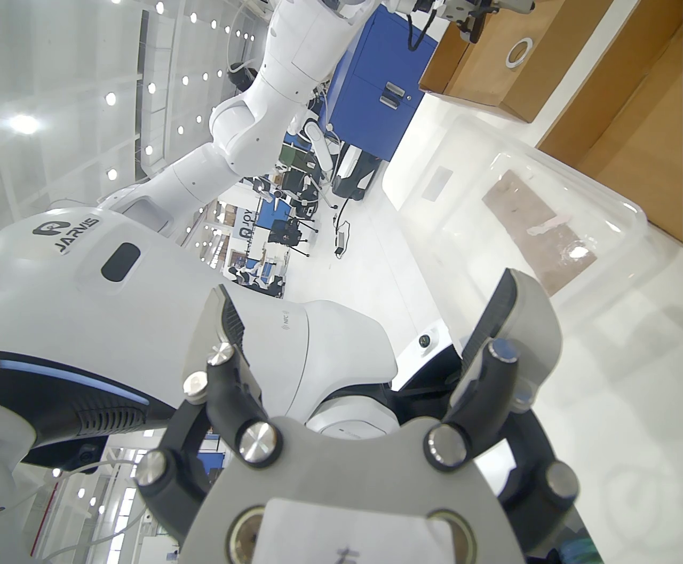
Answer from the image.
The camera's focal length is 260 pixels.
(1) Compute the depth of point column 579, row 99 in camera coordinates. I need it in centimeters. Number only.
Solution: 24.5
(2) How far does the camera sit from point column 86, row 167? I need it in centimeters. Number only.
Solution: 347.0
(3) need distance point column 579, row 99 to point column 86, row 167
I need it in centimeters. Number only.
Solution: 548.0
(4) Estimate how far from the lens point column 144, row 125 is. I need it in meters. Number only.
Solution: 4.314
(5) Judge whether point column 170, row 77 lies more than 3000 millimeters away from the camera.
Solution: Yes
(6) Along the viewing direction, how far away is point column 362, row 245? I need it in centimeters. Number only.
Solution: 246.2
